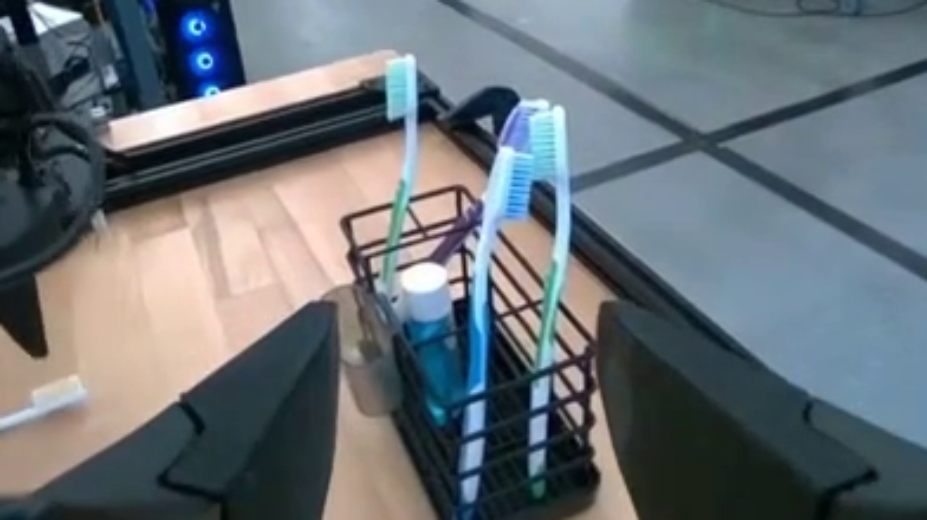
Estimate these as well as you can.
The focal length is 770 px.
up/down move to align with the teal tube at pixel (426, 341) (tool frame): down by 14 centimeters
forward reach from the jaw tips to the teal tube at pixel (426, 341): 23 centimeters
